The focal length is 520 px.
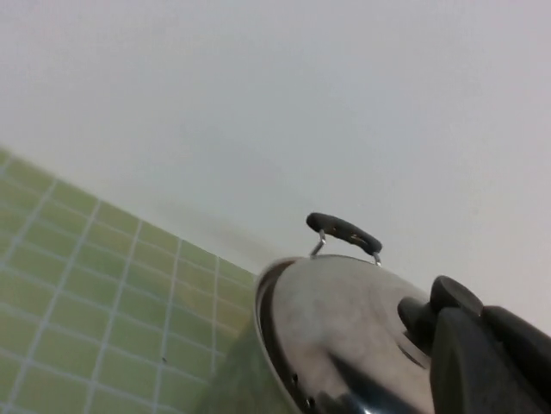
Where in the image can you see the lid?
(336,320)

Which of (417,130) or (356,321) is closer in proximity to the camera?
(356,321)

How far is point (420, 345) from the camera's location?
12.84 inches

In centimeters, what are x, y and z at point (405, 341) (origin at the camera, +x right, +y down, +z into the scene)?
(8.3, 7.9, 32.3)

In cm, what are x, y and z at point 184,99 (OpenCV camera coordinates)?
(-9.1, -11.9, 54.3)

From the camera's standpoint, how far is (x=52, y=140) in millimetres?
571

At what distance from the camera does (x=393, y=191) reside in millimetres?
587

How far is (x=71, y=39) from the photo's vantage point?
0.518 meters

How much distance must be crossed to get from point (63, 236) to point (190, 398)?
0.208m

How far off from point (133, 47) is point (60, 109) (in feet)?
0.353

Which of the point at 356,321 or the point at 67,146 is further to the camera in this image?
the point at 67,146

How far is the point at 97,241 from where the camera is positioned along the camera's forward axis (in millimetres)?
541

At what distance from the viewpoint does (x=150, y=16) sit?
19.87 inches

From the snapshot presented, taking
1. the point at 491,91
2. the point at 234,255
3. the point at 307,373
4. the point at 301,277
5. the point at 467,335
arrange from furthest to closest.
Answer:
1. the point at 234,255
2. the point at 491,91
3. the point at 301,277
4. the point at 307,373
5. the point at 467,335

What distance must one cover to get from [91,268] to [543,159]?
0.483m

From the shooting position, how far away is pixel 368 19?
0.498 meters

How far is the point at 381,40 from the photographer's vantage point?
1.664 ft

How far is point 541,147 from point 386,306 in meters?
0.325
